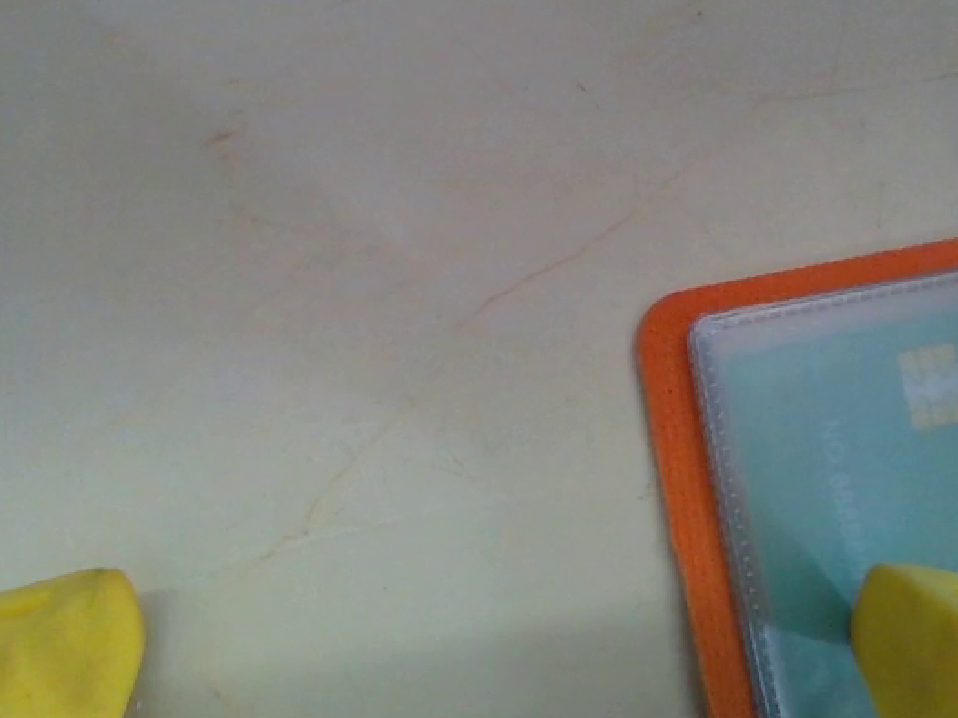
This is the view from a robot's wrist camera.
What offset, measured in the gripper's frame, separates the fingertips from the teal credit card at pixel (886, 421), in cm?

Go 5.5 cm right, 1.8 cm up and 1.6 cm forward.

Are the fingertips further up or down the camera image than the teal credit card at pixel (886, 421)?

In the camera image, the fingertips appear further down.

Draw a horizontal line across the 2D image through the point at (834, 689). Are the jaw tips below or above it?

The jaw tips appear above the point at (834, 689) in the 2D image.

